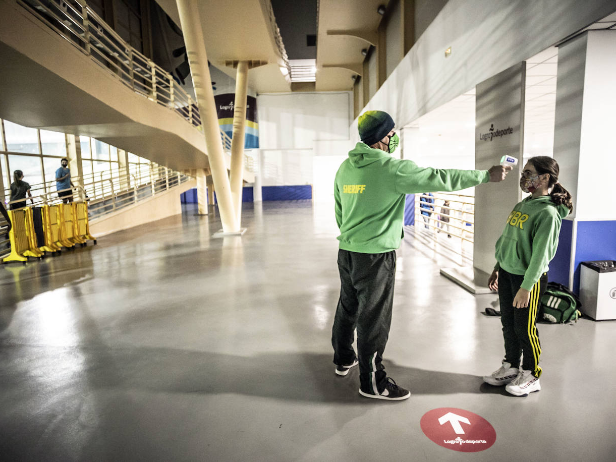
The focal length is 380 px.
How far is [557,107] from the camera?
144 inches

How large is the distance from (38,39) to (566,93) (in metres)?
6.02

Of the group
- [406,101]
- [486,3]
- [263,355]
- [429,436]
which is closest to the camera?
[429,436]

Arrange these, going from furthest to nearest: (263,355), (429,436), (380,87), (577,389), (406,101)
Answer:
(380,87), (406,101), (263,355), (577,389), (429,436)

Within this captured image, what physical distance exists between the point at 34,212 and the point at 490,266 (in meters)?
8.24

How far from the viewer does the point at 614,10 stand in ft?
9.02

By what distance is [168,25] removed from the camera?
20144 millimetres

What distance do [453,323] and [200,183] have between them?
560 inches

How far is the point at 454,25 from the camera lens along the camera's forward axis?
5415mm

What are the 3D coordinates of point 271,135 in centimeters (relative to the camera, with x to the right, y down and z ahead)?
(-217, -570, 2284)

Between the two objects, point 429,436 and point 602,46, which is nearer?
point 429,436

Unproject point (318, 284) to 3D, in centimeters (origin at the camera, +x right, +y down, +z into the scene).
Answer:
(14, 72, 509)

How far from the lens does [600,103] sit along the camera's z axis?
3.31 m

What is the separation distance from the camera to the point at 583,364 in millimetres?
2686

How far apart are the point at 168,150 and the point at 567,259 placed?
10123 mm

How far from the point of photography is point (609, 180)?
3.43 metres

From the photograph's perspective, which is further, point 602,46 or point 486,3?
point 486,3

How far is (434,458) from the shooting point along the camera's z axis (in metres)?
1.84

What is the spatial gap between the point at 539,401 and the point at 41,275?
268 inches

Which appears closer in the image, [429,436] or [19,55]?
[429,436]

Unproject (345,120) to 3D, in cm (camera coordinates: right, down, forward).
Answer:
(219, -649, 2229)

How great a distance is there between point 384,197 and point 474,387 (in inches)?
55.4

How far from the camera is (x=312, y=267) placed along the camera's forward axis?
20.1 ft
